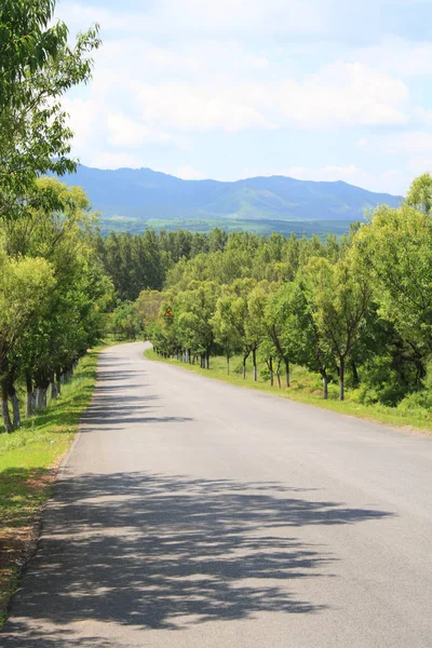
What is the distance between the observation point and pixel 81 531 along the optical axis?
979 cm

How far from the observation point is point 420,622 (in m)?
5.73

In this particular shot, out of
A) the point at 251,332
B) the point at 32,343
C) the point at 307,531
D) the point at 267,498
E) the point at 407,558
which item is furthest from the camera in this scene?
the point at 251,332

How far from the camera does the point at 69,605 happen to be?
6.70 metres

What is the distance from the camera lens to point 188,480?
1363 cm

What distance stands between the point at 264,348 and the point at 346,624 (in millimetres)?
54576

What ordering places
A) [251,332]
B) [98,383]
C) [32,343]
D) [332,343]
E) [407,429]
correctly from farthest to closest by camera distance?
[251,332] > [98,383] > [332,343] > [32,343] > [407,429]

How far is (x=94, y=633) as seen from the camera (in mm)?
5898

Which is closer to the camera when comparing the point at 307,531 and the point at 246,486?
the point at 307,531

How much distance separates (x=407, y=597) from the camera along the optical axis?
6.32 meters

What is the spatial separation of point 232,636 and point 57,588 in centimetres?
244

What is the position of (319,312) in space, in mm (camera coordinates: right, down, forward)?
(6056, -666, 41000)

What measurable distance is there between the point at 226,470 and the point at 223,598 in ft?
26.8

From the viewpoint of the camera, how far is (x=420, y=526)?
9.04m

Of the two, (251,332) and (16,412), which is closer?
(16,412)

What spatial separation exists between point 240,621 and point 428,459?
34.2ft

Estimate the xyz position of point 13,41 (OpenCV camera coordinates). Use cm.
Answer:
(-272, -380, 939)

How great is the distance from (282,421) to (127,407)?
1033cm

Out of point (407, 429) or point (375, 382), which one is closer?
point (407, 429)

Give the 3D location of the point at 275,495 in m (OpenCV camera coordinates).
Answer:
(1.01, 2.87, 11.72)

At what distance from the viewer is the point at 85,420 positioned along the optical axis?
27562mm

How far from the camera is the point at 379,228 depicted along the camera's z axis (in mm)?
37094

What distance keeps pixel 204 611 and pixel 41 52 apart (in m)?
7.68
